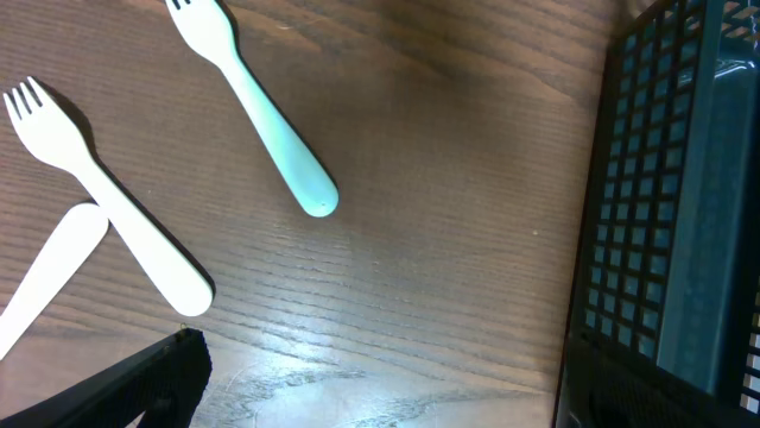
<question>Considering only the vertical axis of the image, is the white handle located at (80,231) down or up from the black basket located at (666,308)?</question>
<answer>up</answer>
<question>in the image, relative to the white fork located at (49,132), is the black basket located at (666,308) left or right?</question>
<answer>right</answer>
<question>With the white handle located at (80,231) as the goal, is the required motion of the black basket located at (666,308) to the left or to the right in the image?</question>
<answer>left</answer>
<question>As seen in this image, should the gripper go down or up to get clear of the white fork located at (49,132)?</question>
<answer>down</answer>
